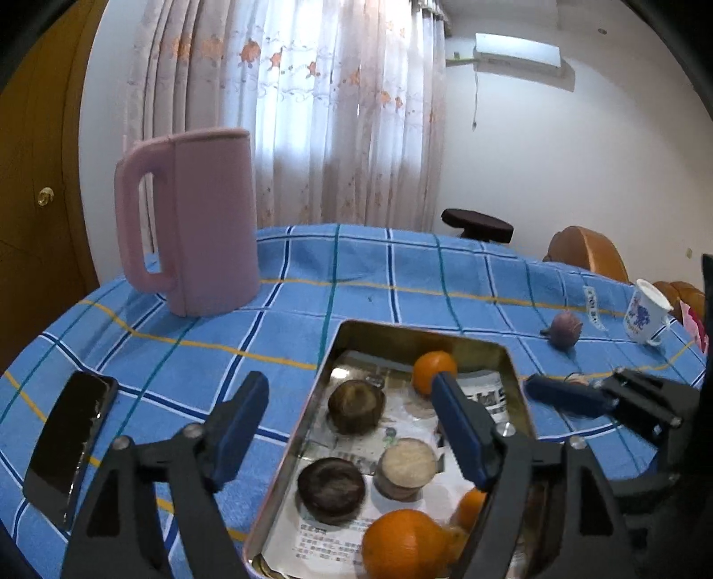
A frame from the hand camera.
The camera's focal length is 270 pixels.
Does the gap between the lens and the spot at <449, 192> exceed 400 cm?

nope

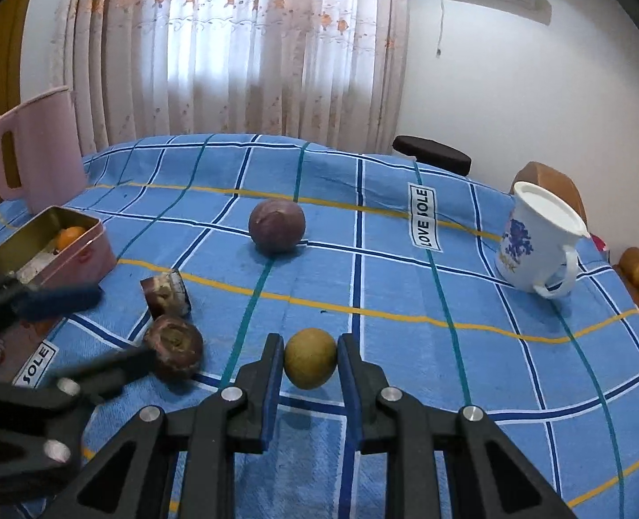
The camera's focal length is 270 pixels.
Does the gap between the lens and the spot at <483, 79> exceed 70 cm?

yep

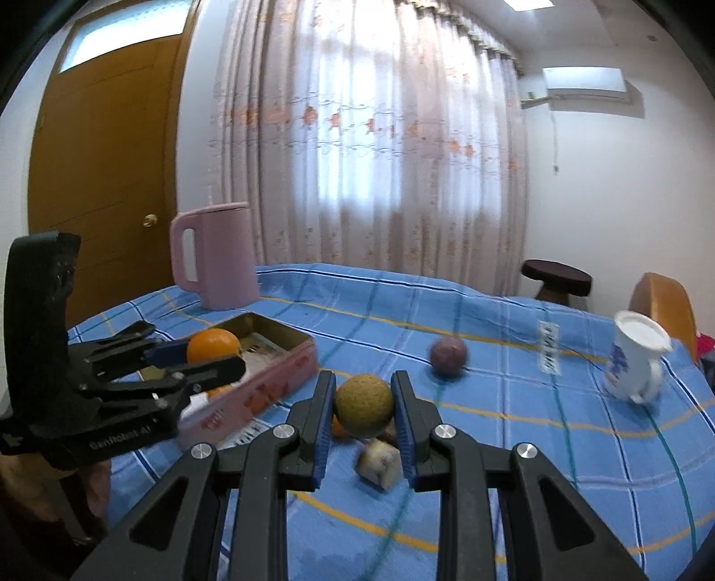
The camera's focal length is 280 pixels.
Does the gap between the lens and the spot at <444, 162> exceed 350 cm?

nope

